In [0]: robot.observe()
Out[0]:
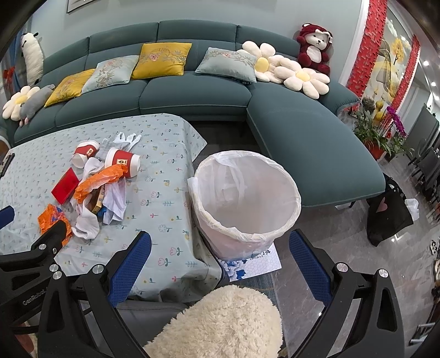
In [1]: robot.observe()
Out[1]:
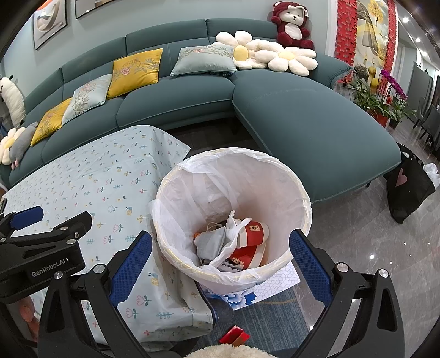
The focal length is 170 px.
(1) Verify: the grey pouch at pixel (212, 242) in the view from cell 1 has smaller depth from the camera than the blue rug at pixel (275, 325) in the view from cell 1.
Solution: yes
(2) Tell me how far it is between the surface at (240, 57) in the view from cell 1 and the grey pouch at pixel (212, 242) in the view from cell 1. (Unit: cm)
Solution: Straight line: 135.9 cm.
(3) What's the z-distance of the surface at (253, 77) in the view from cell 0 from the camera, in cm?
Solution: The surface at (253, 77) in the view from cell 0 sits about 100.7 cm away.
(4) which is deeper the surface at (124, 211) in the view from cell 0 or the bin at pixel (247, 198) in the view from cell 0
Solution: the bin at pixel (247, 198) in the view from cell 0
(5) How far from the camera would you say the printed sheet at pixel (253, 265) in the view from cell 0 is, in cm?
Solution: Estimated at 50.3 cm.
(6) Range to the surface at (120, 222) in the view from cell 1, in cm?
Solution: The depth is 26.3 cm.
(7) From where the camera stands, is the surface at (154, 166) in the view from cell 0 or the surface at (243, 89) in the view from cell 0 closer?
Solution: The surface at (154, 166) in the view from cell 0.
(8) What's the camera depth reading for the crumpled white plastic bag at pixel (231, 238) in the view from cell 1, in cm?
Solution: Depth: 32.3 cm.
